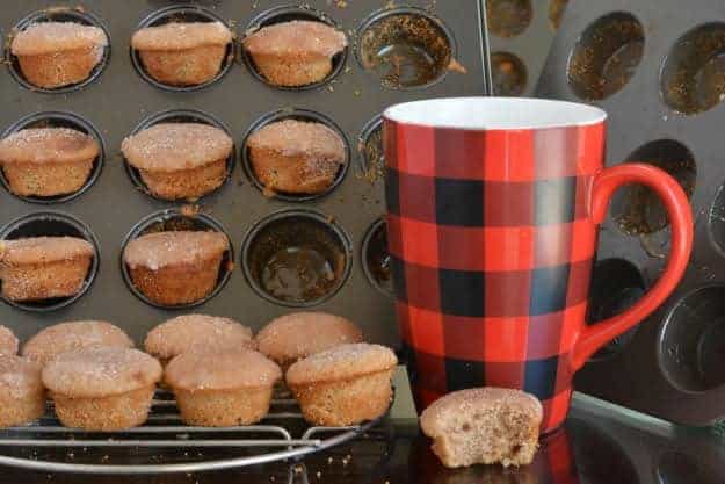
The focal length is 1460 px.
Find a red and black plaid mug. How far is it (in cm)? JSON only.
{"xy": [506, 242], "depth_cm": 61.2}
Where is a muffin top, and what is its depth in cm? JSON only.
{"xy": [101, 371], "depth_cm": 62.2}
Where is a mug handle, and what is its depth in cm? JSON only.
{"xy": [672, 267], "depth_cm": 61.3}
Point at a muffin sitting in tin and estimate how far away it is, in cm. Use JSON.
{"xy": [179, 158], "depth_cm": 72.5}
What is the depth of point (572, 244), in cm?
62.0
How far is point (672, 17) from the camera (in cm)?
69.4
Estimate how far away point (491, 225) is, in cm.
61.1
